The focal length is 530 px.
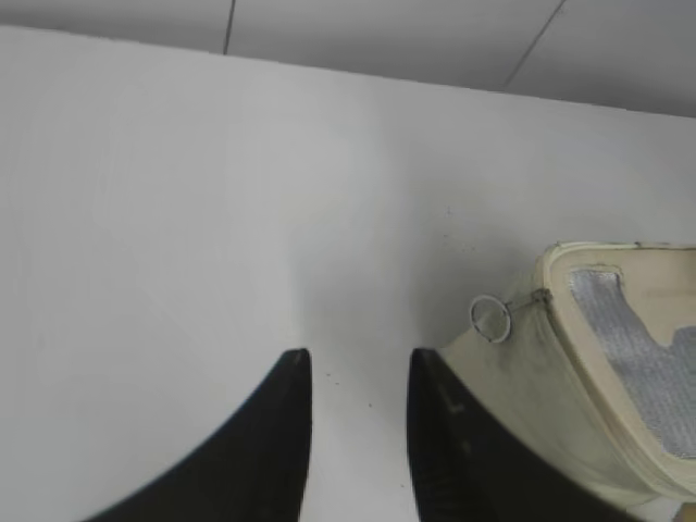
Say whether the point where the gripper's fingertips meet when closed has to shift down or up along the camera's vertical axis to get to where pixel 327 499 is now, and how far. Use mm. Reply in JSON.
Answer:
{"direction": "down", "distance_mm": 121}

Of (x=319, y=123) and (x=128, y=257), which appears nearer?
(x=128, y=257)

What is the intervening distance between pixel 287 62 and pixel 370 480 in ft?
1.485

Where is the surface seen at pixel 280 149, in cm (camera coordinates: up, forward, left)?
(8.6, 49.0, 6.2)

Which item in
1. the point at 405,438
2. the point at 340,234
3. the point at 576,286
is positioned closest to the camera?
the point at 576,286

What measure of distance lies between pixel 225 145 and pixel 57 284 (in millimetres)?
184

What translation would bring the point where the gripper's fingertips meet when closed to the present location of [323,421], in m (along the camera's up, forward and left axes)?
(-0.083, 0.235, 0.019)

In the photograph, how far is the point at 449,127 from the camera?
1.929 ft

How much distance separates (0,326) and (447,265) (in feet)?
1.087

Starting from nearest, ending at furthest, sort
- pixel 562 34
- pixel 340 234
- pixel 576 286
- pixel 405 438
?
pixel 576 286, pixel 405 438, pixel 340 234, pixel 562 34

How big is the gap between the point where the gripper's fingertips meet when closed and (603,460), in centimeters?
21.3

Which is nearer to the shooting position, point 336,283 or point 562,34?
point 336,283

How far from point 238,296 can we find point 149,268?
0.214ft

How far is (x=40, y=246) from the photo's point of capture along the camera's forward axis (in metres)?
0.366

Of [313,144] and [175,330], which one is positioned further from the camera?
[313,144]

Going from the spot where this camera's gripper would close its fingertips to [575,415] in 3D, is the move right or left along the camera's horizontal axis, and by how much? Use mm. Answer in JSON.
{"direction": "right", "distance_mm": 113}

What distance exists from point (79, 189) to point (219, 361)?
6.69 inches

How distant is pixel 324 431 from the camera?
0.352 meters

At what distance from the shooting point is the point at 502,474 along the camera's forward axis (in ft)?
0.235

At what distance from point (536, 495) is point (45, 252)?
37.6cm

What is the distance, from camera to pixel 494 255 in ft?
1.623

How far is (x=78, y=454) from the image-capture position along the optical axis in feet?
0.989

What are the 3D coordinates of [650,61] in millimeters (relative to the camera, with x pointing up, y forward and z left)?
(244, 725, -406)

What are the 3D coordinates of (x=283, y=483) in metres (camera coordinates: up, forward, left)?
(-0.037, 0.082, 0.010)

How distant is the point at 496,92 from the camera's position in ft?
2.164

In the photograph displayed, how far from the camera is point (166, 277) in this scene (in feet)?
1.248

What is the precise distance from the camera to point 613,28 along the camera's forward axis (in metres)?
0.664
